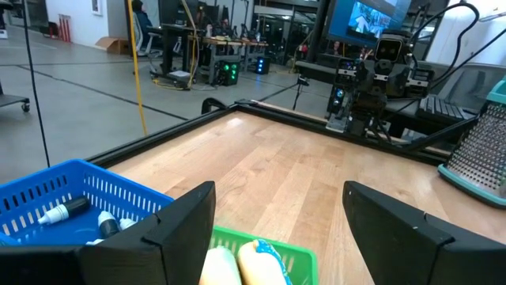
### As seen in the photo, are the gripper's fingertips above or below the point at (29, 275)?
above

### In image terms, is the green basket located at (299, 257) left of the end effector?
nope

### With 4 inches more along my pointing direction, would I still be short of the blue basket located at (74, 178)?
yep

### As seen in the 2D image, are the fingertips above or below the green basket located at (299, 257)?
above

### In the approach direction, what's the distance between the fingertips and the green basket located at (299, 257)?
92 millimetres

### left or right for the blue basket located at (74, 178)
left

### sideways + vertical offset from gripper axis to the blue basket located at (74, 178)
left 230 millimetres and down 88 millimetres

